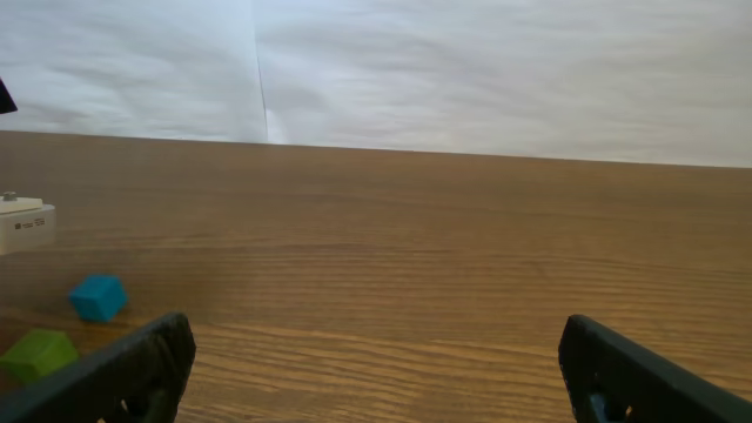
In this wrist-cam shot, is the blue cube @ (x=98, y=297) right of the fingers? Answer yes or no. No.
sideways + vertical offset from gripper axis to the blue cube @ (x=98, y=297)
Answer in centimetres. 22.7cm to the left, then 13.1cm down.
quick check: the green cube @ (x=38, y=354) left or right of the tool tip Left.
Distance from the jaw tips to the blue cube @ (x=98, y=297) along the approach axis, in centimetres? 16.3cm.
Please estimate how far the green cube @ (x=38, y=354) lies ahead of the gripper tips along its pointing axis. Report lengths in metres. 0.106m.
